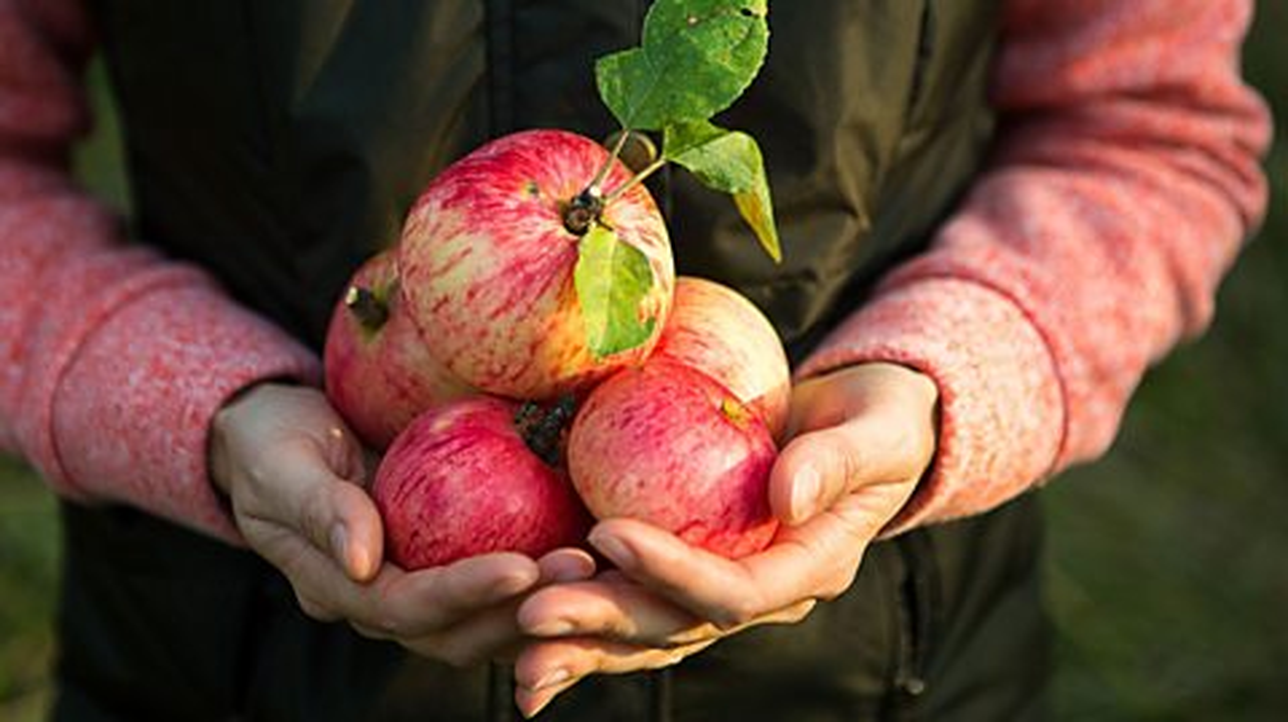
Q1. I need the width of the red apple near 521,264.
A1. 77mm

